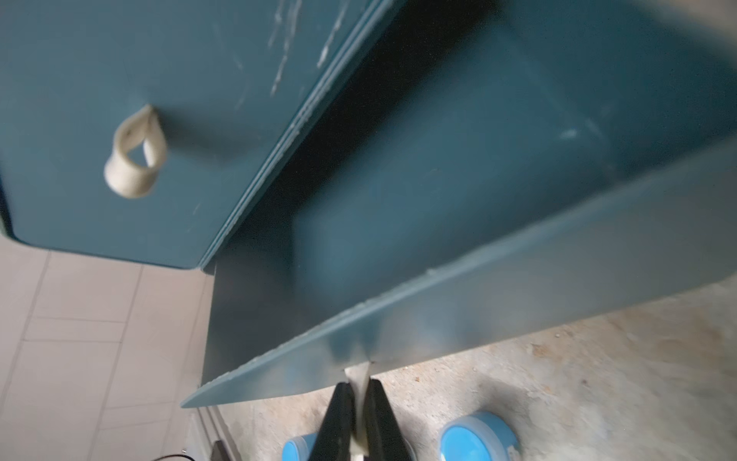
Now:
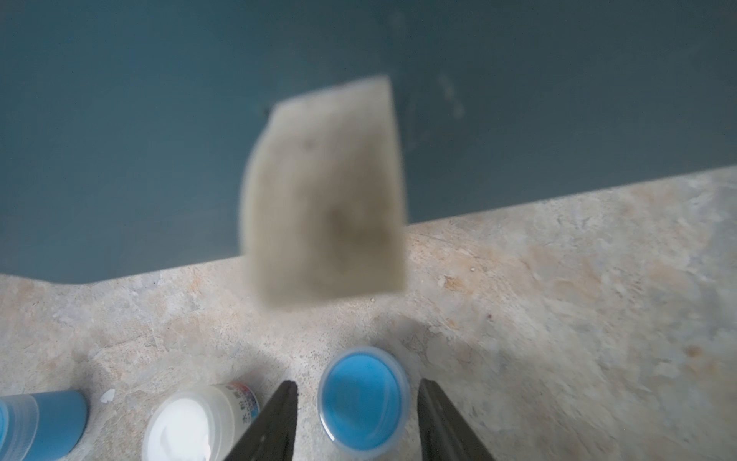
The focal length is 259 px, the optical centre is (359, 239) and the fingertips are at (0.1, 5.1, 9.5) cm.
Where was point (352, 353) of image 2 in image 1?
[454, 424]
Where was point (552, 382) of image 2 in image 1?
[674, 452]
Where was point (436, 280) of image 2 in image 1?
[524, 348]
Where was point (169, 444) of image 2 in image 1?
out of view
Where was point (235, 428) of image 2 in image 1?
out of view
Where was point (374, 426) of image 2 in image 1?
out of view
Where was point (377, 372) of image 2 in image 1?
[472, 441]
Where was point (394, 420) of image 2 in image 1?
out of view
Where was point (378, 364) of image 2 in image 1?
[471, 435]
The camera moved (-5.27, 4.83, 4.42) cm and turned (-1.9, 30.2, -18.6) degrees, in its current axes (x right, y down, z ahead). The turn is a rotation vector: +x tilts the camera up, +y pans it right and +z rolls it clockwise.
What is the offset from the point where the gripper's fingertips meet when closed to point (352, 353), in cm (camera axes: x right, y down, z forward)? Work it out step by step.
Same point in image 1: (454, 424)
Lens distortion: small, but non-square pixels can throw off triangulation
Estimated depth ≈ 9.6 cm
Right of the camera ≈ -0.3 cm
Down from the camera ≈ 3.9 cm
From the fingertips = (right, down, depth) − fingertips = (-0.3, 3.9, 9.6) − (0.1, 5.1, 9.5) = (-0.4, -1.2, 0.1) cm
Between the fingers? maybe
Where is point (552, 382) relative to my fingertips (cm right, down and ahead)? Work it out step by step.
Same point in image 1: (674, 452)
Lens distortion: small
Without the rotation = (674, 452) rotated by (1.9, -30.2, 18.6) degrees = (403, 425)
Parallax in x = 403 − 552 = -149 px
Pixels from centre = 403 − 359 = 44 px
Depth = (focal length × move right − pixels from centre × move ahead) / parallax = (259 × (-5.27) − 44 × 4.42) / (-149) = (-1364.93 − 194.48) / (-149) = -1559.41 / (-149) = 10.5 cm
Right of the camera ≈ 7.9 cm
Down from the camera ≈ 5.4 cm
From the fingertips = (right, down, depth) − fingertips = (7.9, 5.4, 10.5) − (0.1, 5.1, 9.5) = (7.8, 0.3, 1.0) cm
Between the fingers? no
